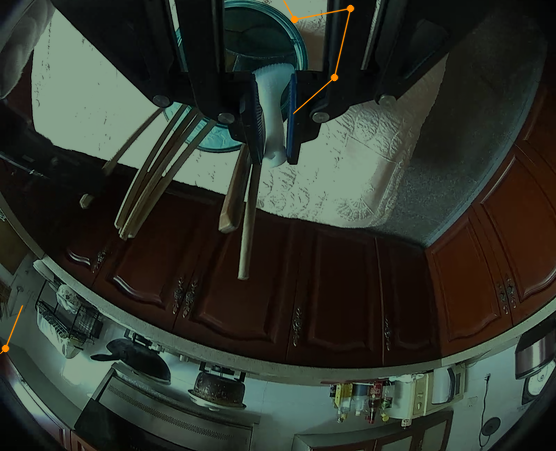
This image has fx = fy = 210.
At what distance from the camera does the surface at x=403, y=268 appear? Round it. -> About 0.98 meters from the camera.
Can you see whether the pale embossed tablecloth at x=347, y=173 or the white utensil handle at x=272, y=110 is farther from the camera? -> It would be the pale embossed tablecloth.
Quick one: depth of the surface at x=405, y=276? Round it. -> The surface at x=405, y=276 sits about 0.94 meters away.
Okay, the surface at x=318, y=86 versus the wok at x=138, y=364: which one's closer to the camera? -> The surface at x=318, y=86, I think.
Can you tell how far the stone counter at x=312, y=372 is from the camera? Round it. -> Maybe 0.57 meters.
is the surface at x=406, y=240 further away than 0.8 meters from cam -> Yes.
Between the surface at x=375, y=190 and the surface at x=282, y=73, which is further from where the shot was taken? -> The surface at x=375, y=190 is deeper.
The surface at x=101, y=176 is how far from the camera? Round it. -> Its depth is about 0.09 meters.
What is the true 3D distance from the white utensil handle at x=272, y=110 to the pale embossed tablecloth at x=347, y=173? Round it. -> That's roughly 0.19 meters.
